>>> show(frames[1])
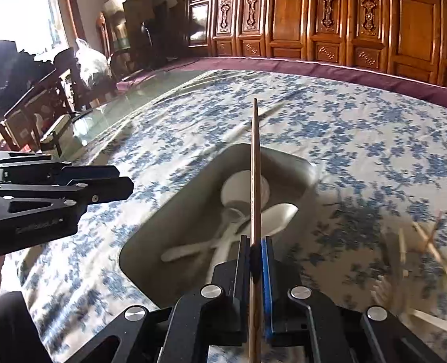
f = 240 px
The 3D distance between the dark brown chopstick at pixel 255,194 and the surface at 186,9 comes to 1951 millimeters.
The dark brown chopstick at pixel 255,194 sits 142 millimeters from the camera.
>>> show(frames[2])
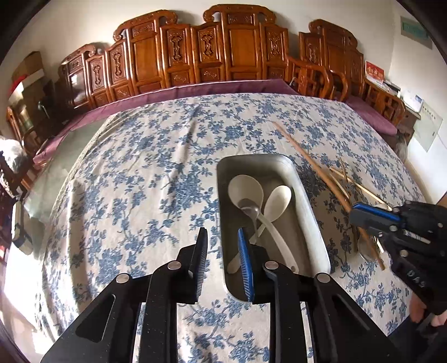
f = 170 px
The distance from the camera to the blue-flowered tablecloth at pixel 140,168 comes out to 343 millimeters.
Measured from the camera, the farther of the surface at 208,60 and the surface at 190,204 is the surface at 208,60.
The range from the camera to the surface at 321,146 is 369 millimeters.
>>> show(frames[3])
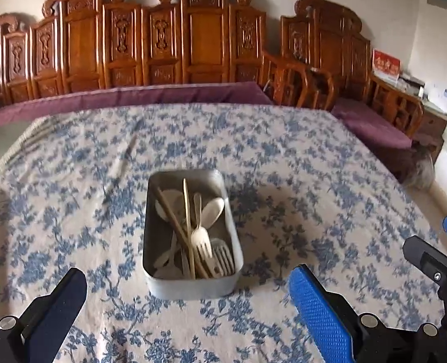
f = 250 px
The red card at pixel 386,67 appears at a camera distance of 1444 millimeters.
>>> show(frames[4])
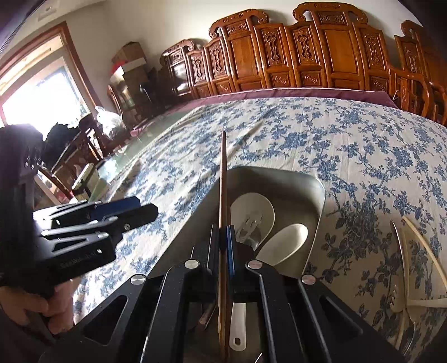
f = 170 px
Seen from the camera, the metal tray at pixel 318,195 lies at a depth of 153 millimeters.
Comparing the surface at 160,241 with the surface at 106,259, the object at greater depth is the surface at 160,241.
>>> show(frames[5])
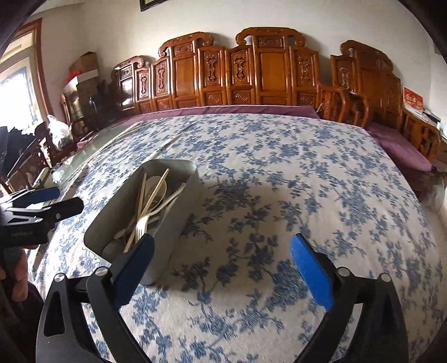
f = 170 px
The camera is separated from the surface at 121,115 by 1525 millimeters.
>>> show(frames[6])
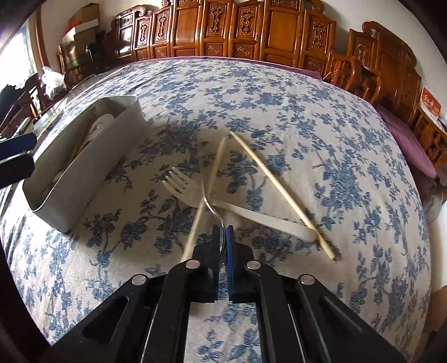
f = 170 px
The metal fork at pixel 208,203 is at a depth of 163 millimeters.
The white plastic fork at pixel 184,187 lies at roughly 163 millimeters from the camera.
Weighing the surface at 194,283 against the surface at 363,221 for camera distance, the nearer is the surface at 194,283.
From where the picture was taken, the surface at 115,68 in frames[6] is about 1085 millimeters away.
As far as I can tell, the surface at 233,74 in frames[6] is 377 millimeters from the camera.
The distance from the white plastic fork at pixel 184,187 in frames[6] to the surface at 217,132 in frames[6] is 103 millimeters.
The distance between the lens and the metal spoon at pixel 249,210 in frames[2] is 253 millimeters.
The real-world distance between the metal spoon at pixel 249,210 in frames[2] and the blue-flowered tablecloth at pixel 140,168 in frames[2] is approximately 252 millimeters.
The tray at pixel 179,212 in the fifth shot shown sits 232 millimeters from the camera.
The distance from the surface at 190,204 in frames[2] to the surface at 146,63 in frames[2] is 1252 millimeters.
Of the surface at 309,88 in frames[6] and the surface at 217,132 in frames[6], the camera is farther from the surface at 309,88 in frames[6].
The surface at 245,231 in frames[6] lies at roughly 147 millimeters from the camera.
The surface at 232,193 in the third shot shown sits 473 millimeters from the camera.
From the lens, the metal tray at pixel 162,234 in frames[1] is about 253 millimeters away.
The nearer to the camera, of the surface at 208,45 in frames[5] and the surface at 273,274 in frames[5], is the surface at 273,274 in frames[5].
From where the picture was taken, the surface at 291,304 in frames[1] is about 73 millimeters away.
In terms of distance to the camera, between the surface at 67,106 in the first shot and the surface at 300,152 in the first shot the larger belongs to the surface at 67,106 in the first shot.
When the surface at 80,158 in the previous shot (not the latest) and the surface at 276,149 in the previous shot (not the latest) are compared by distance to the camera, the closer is the surface at 276,149 in the previous shot (not the latest).
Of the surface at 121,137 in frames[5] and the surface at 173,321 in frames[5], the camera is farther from the surface at 121,137 in frames[5].
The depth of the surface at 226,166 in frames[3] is 538 millimeters.
